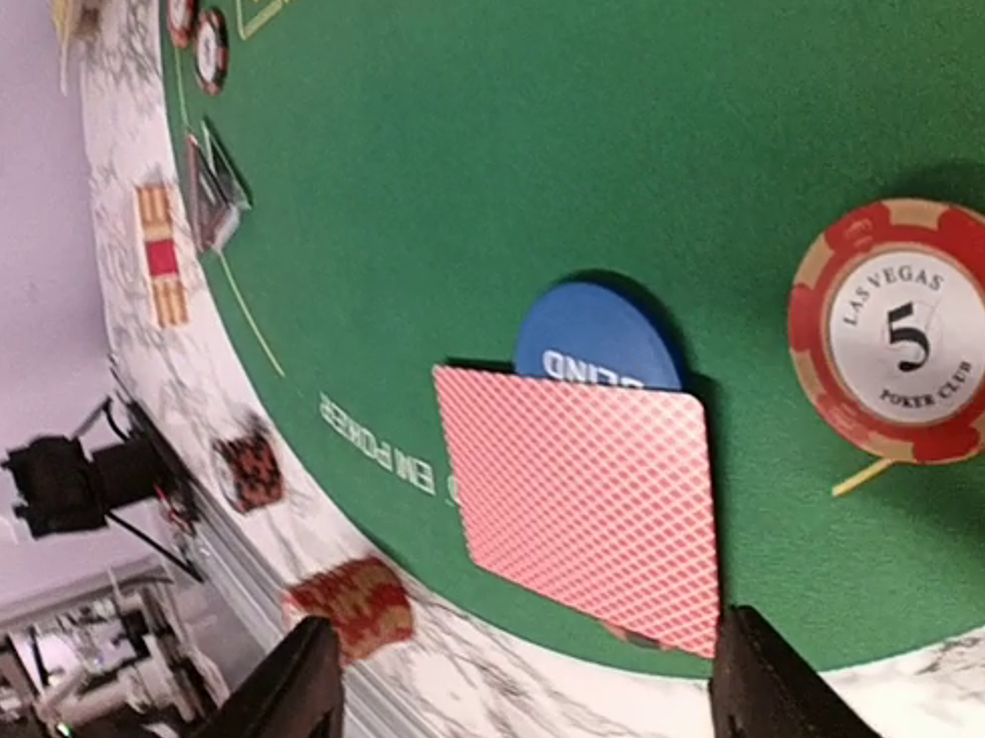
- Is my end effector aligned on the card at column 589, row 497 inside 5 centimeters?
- Yes
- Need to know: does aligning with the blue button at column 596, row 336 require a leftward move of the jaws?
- No
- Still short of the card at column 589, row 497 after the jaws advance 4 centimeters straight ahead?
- Yes
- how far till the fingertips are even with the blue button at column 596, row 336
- 6.6 centimeters
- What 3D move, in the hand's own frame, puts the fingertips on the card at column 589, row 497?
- 1.5 centimeters to the right, then 2.3 centimeters down, then 6.0 centimeters forward
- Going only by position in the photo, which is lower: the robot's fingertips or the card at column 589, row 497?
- The robot's fingertips
